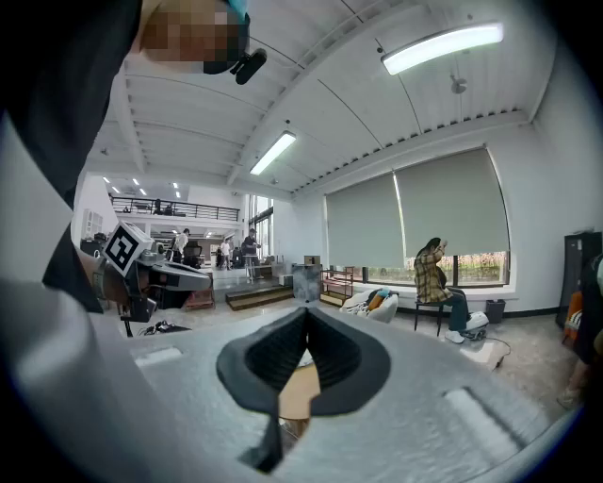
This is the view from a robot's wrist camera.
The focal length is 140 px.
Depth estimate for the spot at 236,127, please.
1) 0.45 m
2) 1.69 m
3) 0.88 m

2

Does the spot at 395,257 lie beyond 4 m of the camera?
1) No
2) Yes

1

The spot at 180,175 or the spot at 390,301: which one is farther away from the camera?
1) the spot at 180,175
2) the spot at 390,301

1

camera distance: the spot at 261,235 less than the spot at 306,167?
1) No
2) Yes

1

